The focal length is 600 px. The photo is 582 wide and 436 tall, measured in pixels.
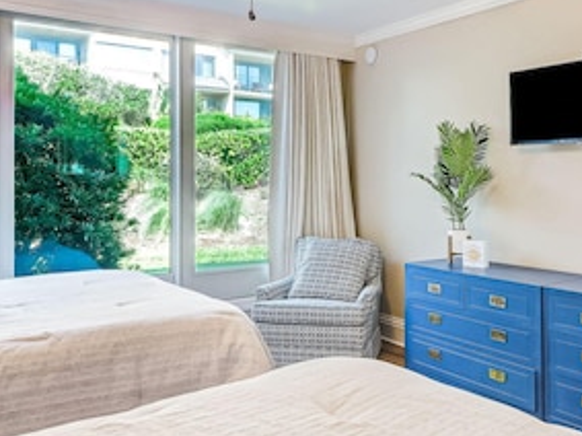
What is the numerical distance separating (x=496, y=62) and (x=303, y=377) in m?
2.69

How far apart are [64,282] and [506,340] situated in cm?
232

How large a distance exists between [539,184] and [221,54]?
8.17 feet

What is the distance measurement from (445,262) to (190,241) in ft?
5.96

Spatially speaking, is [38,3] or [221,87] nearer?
[38,3]

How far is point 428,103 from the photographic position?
13.5 feet

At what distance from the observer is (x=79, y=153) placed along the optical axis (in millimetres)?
4093

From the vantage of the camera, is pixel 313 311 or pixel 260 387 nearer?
pixel 260 387

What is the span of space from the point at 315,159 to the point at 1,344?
2833mm

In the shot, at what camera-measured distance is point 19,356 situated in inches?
87.7

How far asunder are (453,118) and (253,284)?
1950 millimetres

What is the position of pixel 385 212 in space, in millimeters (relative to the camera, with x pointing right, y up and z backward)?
(756, 44, -4582)

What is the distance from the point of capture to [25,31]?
12.8 feet

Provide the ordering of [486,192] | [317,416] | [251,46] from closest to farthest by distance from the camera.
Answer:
[317,416] < [486,192] < [251,46]

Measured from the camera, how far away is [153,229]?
14.3ft

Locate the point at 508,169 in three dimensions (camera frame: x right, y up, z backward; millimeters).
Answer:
(1369, 303, -3546)

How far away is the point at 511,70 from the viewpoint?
3.49 meters

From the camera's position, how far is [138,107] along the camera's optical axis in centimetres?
426

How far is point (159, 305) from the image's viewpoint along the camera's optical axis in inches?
106

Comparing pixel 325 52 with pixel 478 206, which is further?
pixel 325 52

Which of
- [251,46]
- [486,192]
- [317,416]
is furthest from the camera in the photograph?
[251,46]

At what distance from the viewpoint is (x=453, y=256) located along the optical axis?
370 centimetres

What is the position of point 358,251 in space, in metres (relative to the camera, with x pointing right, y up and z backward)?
(0.52, -0.24, -4.36)
